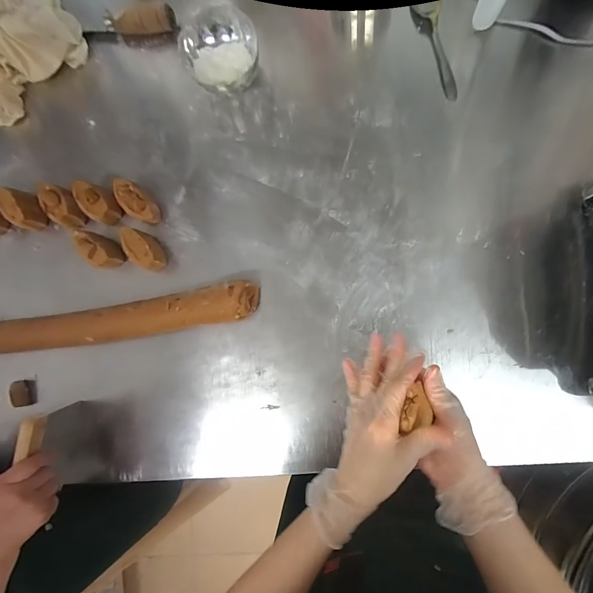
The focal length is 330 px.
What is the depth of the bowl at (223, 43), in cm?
48.8
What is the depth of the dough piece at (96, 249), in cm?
50.2
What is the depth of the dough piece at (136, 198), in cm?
51.0
